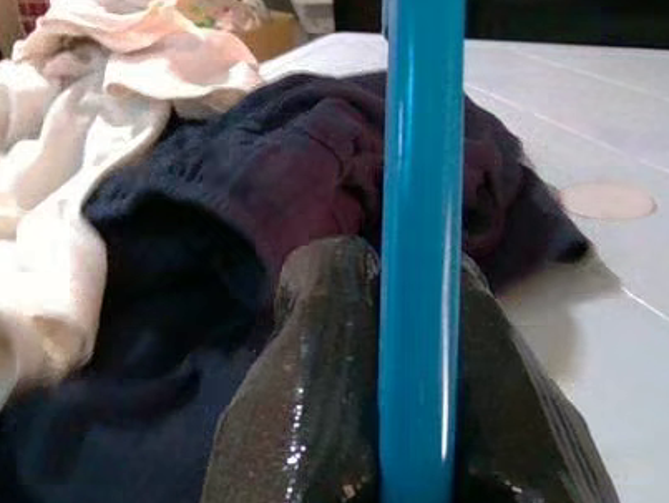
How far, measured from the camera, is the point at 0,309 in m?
0.188

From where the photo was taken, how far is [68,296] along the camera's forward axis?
0.691 feet

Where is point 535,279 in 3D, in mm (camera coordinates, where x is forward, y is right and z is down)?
(266, 79, 11)

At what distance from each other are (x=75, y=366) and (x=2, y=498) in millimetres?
46

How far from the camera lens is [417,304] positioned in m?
0.064

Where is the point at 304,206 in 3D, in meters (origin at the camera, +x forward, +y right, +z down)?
(0.217, -0.010, -0.015)

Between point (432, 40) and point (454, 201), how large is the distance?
1.7cm

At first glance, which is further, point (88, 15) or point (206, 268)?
point (88, 15)

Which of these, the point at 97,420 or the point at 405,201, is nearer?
the point at 405,201

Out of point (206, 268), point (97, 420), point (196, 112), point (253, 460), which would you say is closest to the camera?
point (253, 460)

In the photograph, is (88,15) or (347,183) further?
(88,15)

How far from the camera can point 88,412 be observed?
173 mm

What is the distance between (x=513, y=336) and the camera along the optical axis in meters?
0.074

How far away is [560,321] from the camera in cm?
24.3

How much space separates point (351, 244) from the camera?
0.090 meters

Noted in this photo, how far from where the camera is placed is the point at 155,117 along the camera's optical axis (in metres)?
0.305

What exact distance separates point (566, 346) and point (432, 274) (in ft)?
0.606

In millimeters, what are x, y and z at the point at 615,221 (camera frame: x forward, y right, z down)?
(310, 130, -14)

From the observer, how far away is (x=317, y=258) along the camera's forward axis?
86mm

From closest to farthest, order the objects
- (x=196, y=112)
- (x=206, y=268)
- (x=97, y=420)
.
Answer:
1. (x=97, y=420)
2. (x=206, y=268)
3. (x=196, y=112)

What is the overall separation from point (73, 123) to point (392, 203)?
0.291 metres

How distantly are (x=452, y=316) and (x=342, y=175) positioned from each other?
16.8 cm
